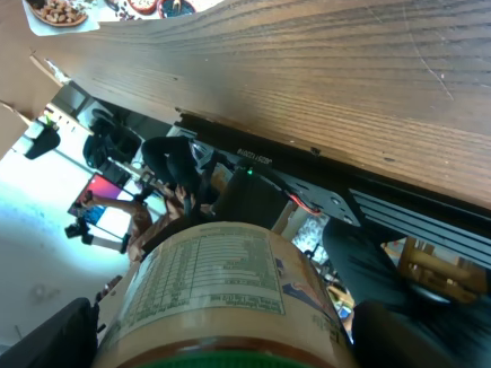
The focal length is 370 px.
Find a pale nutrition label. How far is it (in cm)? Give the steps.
Location: (213, 271)
Endpoints: (136, 287), (276, 267)
Apparent size = sqrt((276 - 136)^2 + (287 - 267)^2) = 141 px
True size: about 3.5 cm
Distance from the camera = focal length * true size / apparent size = 370 * 3.5 / 141 = 9.2 cm
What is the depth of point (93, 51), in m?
0.45
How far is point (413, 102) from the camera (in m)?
0.19
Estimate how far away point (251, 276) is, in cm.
8.4
